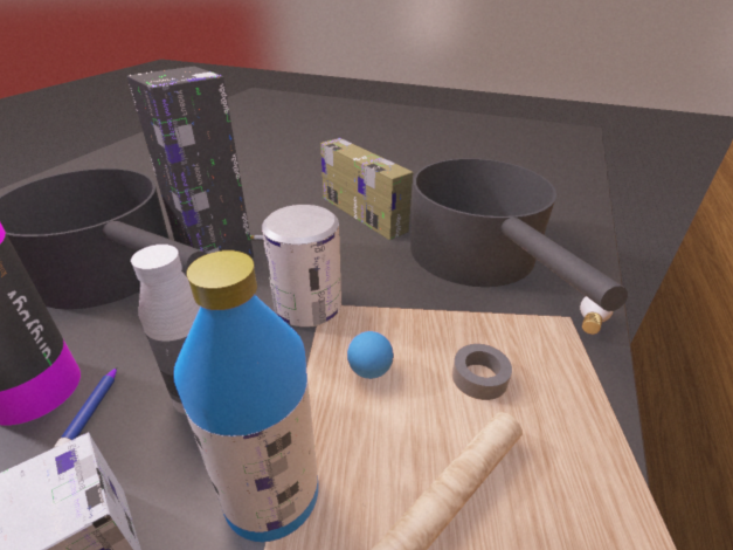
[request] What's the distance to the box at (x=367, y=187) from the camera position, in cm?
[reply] 60.9
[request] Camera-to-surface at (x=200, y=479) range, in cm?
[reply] 33.3
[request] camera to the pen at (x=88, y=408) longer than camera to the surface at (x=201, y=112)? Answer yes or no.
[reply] No.
